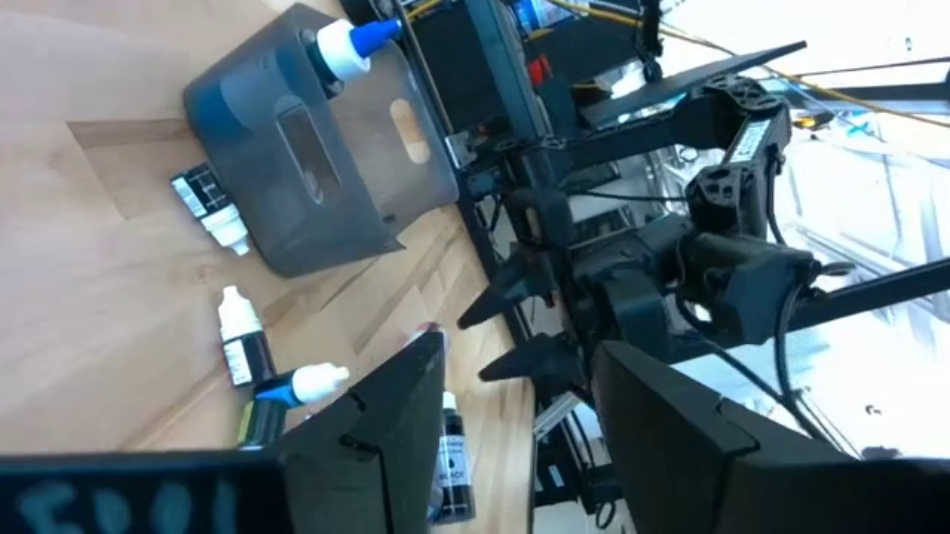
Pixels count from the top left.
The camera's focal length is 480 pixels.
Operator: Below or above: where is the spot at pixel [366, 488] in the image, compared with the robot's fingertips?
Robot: Below
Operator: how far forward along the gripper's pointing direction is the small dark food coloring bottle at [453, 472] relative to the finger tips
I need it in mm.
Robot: 138 mm
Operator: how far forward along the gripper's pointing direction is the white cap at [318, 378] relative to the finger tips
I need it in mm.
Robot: 71 mm
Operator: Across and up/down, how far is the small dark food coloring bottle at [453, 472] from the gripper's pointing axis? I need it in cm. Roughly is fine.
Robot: Left: 3 cm / down: 16 cm
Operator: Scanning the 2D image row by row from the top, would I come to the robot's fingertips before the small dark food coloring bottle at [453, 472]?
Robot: Yes
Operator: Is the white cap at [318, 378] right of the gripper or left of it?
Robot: Left
